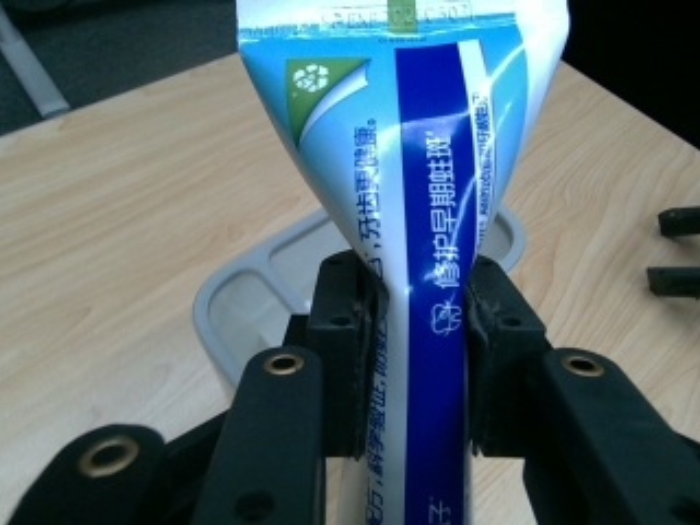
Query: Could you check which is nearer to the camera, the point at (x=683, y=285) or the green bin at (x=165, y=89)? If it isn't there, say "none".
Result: none
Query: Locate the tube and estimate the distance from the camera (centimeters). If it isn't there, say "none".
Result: (x=421, y=197), 8.2cm
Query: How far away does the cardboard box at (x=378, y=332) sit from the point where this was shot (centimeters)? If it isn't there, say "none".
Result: none
